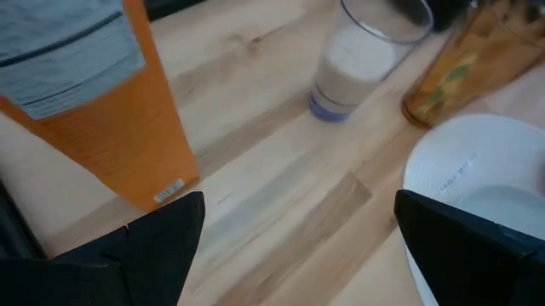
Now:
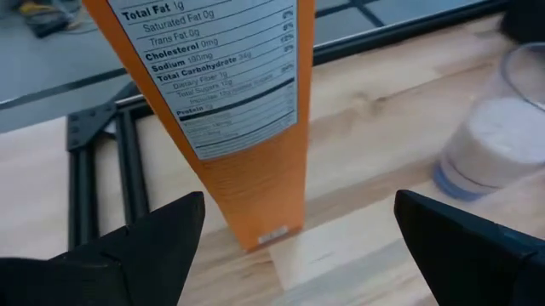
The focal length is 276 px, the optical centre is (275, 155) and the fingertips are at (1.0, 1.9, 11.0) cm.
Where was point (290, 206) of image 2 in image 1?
[177, 159]
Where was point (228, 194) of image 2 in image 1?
[93, 155]
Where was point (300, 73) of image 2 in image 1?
[128, 5]
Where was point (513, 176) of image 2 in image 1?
[365, 93]
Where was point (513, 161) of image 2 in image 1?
[362, 80]
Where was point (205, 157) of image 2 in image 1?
[43, 116]
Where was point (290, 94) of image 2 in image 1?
[124, 31]
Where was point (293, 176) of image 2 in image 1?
[166, 125]
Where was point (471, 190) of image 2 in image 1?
[338, 112]
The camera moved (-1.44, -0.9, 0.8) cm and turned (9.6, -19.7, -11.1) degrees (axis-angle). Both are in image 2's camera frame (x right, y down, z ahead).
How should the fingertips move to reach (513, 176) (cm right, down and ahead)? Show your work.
Same point in image 1: (365, 93)
Lens distortion: small, but the point shifts too little to triangulate reliably
Depth by eye ≈ 24.5 cm
Right of the camera ≈ 21.5 cm
Down from the camera ≈ 1.9 cm
Offset = (right, down, depth) − fingertips = (21.5, 1.9, 24.5) − (1.0, 1.9, 11.0) = (20.5, 0.0, 13.5) cm
Between the fingers? no
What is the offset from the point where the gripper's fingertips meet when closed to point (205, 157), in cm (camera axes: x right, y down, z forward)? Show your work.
Same point in image 1: (43, 116)
Lens distortion: small, but the point shifts too little to triangulate reliably
Depth by eye ≈ 13.3 cm
Right of the camera = (x − centre x) × depth ÷ focal length = (205 − 275) × 13.3 ÷ 276 = -3.4 cm
Down from the camera = (y − centre y) × depth ÷ focal length = (157 − 155) × 13.3 ÷ 276 = 0.1 cm
Offset = (right, down, depth) − fingertips = (-3.4, 0.1, 13.3) − (1.0, 1.9, 11.0) = (-4.4, -1.8, 2.3) cm
Between the fingers? no
